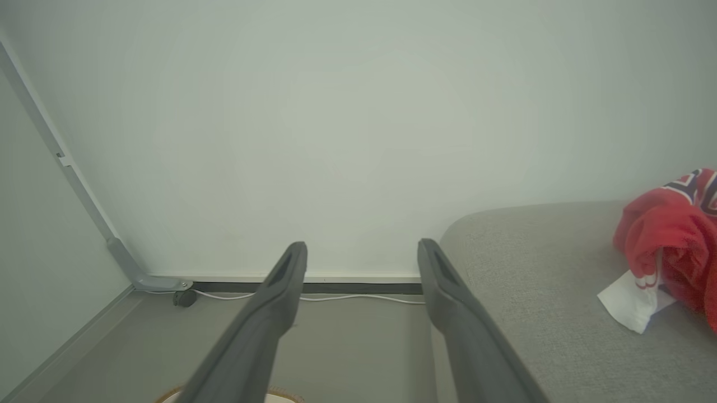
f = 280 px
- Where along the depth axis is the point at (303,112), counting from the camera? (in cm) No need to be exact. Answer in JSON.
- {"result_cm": 59}
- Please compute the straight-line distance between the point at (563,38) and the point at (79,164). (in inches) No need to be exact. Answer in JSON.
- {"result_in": 46}
